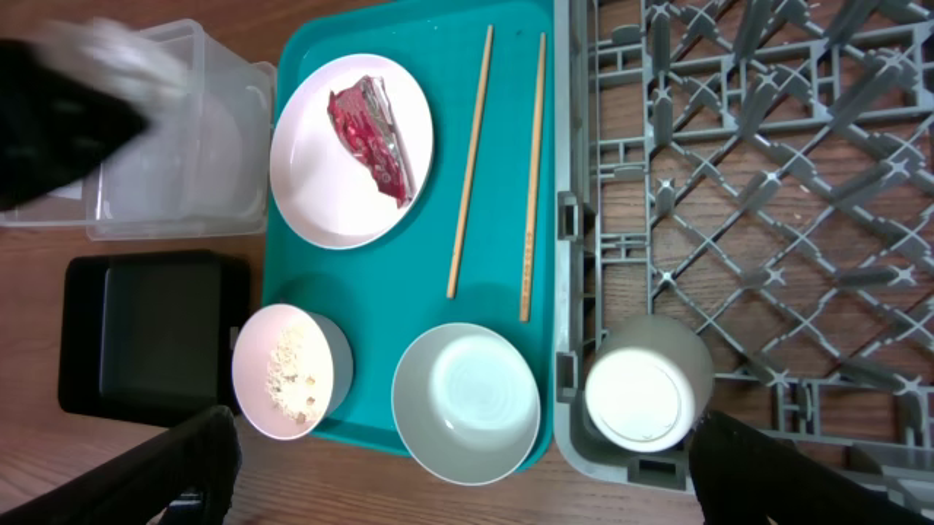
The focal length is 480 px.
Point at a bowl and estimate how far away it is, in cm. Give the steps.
Location: (464, 391)
Edges: (465, 324), (465, 484)
Span in pixels = 484 - 324 = 160 px
Actual span ~ 11.9 cm
Depth = focal length * actual span / span in pixels = 480 * 11.9 / 160 = 35.7 cm
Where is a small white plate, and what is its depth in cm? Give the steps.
Location: (336, 210)
Edges: (351, 56), (351, 247)
Span in pixels = 247 - 56 = 191 px
Actual span ~ 18.2 cm
Depth = focal length * actual span / span in pixels = 480 * 18.2 / 191 = 45.7 cm
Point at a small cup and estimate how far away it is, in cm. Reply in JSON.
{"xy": [650, 378], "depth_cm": 24.1}
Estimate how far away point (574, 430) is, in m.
0.271
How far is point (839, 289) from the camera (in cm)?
29.5
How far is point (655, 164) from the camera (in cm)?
35.2
